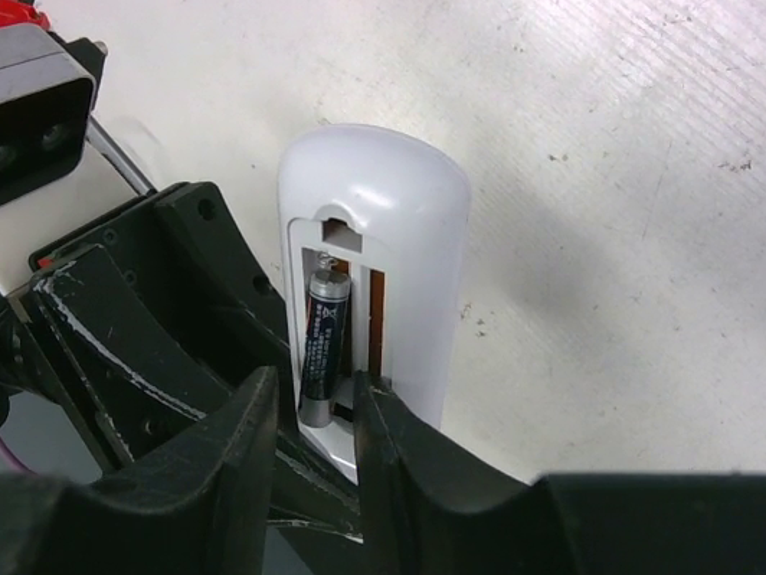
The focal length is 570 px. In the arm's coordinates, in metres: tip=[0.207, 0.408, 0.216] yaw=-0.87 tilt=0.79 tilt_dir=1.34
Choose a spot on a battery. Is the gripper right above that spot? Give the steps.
Battery: at (330, 286)
Going straight down, the gripper lands at: (508, 258)
Gap right in the image ≈ 0.008 m (measured parallel to the ground, though from here the point appears left of the landing spot)
Gap up in the image ≈ 0.027 m (measured parallel to the ground, though from here the point appears below the landing spot)
Image right, in the arm's axes = (cos(yaw), sin(yaw)) = (cos(-0.87), sin(-0.87)) = (0.645, -0.764)
Image up, in the arm's axes = (-sin(yaw), cos(yaw)) = (0.764, 0.645)
Move = gap right * image right + gap up * image up = 0.008 * (0.645, -0.764) + 0.027 * (0.764, 0.645) = (0.026, 0.011) m
Target = tip + move = (0.207, 0.408) + (0.026, 0.011) = (0.233, 0.419) m
Length of the move = sqrt(0.026^2 + 0.011^2) = 0.028 m
Lined up (within 0.02 m)? 0.028 >= 0.02, so no
